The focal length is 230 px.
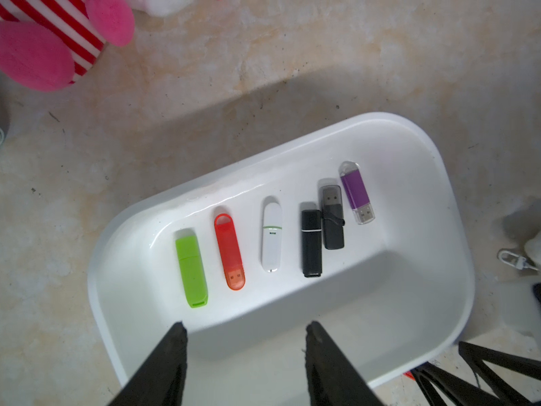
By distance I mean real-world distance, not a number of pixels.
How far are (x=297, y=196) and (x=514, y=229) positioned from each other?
0.743 feet

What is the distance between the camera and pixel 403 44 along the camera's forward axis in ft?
0.739

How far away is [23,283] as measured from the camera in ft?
0.594

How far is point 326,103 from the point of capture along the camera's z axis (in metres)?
0.215

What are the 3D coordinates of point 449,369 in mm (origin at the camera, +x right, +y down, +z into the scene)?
(178, 156, 241)

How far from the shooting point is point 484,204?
0.242 metres

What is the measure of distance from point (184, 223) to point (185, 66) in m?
0.130

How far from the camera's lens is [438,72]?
0.231 m

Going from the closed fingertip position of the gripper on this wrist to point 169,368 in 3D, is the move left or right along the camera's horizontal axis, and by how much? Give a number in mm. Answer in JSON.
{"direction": "left", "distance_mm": 26}

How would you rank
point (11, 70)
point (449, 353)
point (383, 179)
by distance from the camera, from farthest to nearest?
point (449, 353) > point (383, 179) > point (11, 70)

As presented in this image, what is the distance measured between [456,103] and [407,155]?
119 millimetres

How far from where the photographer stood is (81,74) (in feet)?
0.549

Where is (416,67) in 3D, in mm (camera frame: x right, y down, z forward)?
(139, -121, 228)

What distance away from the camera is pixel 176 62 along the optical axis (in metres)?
0.195

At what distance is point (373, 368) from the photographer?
165 mm

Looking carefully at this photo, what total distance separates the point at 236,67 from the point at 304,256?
17.1 centimetres

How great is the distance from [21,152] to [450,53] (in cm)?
40.1

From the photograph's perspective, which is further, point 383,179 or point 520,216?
point 520,216

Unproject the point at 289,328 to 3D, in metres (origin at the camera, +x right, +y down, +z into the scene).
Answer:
(0.017, 0.109, 0.212)

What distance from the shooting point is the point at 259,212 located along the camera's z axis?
206mm

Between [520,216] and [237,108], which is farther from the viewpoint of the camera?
[520,216]

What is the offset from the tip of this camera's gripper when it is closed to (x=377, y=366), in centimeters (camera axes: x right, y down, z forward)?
(8.1, 5.7, 7.0)

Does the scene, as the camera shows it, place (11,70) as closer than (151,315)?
Yes

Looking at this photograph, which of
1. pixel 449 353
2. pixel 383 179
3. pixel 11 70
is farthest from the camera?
pixel 449 353

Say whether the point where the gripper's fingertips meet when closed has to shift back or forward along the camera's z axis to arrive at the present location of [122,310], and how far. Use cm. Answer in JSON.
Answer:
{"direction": "forward", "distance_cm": 5.5}

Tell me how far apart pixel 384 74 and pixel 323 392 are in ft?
0.798

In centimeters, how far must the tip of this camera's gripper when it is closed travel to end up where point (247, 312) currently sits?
12.1
